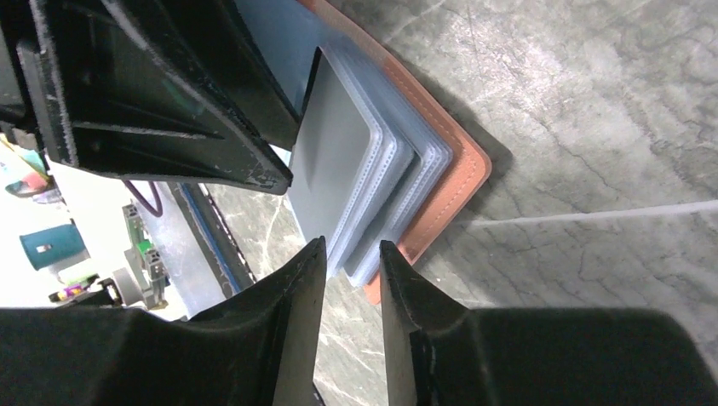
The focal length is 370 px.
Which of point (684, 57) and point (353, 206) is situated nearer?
point (684, 57)

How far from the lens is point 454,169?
0.118 m

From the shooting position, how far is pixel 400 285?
3.69 inches

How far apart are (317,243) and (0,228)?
3.252m

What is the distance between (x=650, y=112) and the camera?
0.278ft

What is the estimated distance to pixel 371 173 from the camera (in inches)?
4.94

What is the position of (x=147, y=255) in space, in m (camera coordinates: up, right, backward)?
(-0.116, -0.463, -0.814)

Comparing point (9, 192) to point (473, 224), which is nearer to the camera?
point (473, 224)

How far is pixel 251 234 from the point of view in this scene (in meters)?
0.319

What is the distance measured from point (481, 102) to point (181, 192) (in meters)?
0.406

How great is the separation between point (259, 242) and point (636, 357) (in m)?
0.303

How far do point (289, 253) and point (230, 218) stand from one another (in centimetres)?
10.8

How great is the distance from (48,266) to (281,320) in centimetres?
303.4

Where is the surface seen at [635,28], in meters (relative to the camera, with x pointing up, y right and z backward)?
(0.040, 0.063, -0.082)

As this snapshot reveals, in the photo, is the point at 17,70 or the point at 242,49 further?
the point at 242,49

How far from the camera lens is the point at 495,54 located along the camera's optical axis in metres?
0.108

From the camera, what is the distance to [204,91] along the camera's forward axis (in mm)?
131

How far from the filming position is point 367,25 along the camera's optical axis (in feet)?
0.464

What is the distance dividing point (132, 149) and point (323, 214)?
0.269ft

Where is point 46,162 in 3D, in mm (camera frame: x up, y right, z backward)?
(290, -2216, -2627)

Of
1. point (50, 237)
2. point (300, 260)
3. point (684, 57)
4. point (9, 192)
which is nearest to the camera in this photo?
point (684, 57)

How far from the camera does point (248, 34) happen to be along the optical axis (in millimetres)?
162

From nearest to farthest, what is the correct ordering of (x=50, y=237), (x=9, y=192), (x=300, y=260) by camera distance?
(x=300, y=260) < (x=50, y=237) < (x=9, y=192)
